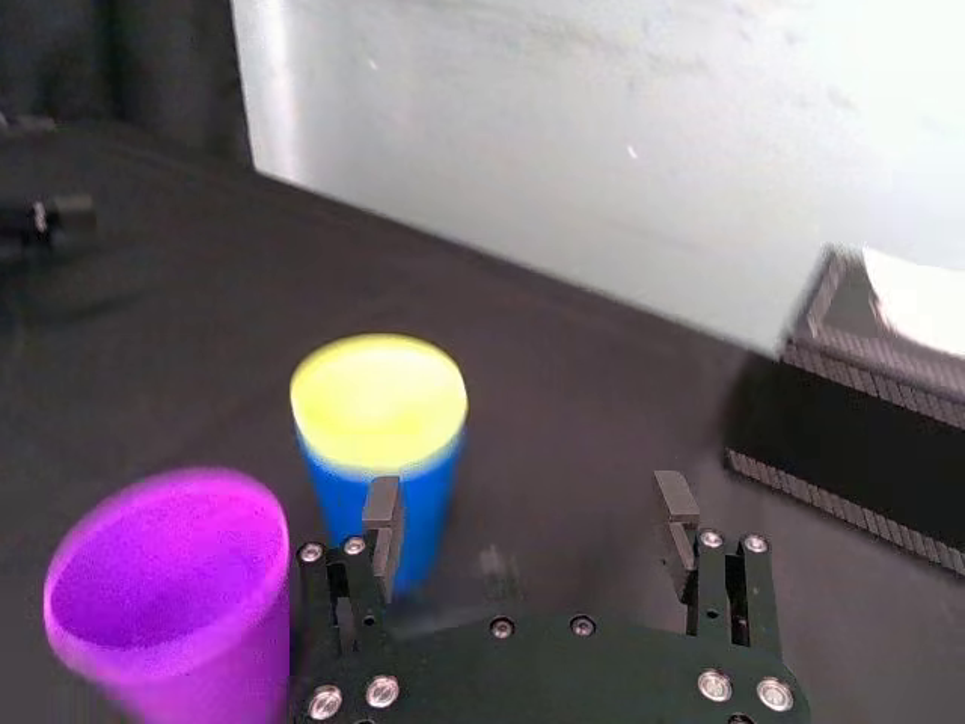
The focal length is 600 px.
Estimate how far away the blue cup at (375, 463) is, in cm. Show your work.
True size ≈ 5.2 cm
Edge pixels: (308, 463), (454, 463)
Size in pixels = 454 − 308 = 146 px
Depth = focal length × true size / size in pixels = 600 × 5.2 / 146 = 21.4 cm
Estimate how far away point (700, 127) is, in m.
0.629
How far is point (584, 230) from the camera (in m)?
0.762
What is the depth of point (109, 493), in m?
0.287
